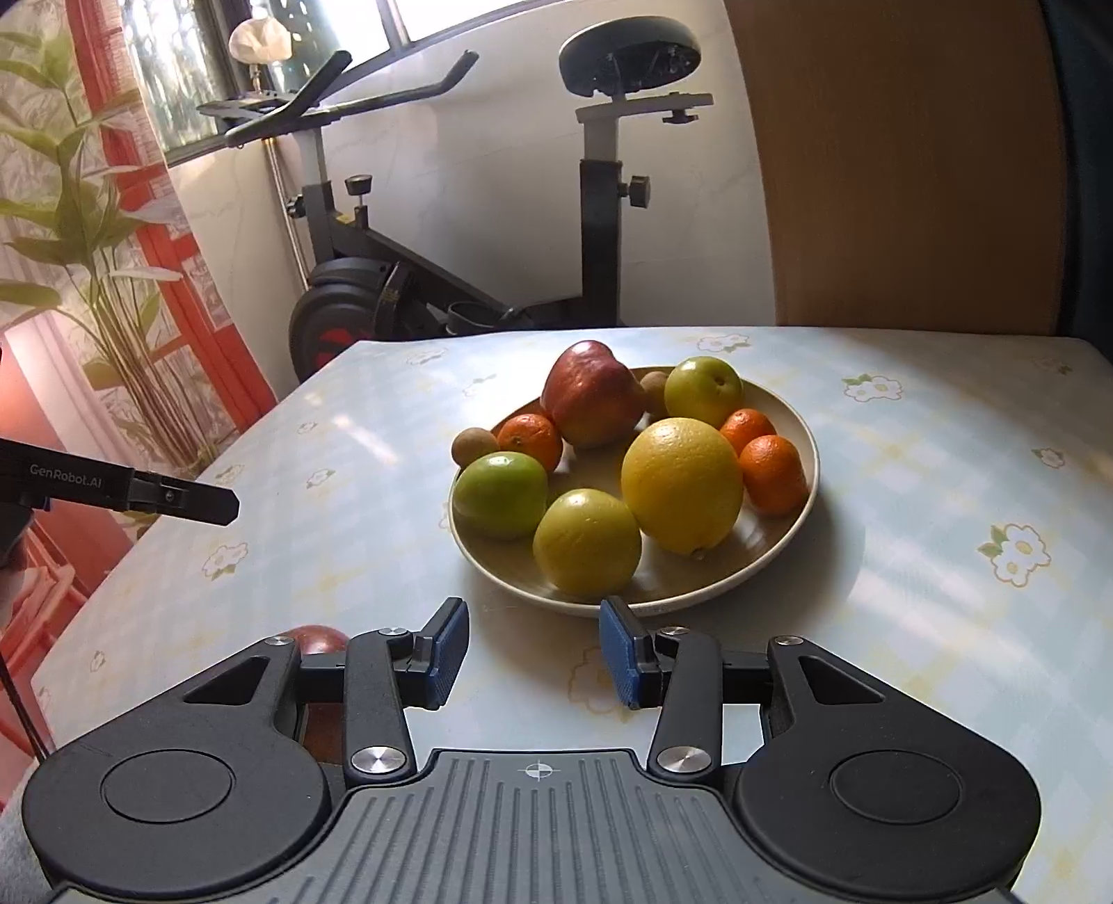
Prompt: Estimate how far the plate at pixel x=670, y=582 lies from the exercise bike at pixel x=373, y=287 in the physical scene. (in cm)
Response: 92.6 centimetres.

Prompt: Before I do anything, I need to know how wide the yellow-green fruit at pixel x=682, y=481 is. (in cm)
Response: 5.2 centimetres.

Prompt: From the camera's point of view, is the yellow-green fruit at pixel x=682, y=481 or the exercise bike at pixel x=373, y=287 farther away?
Response: The exercise bike.

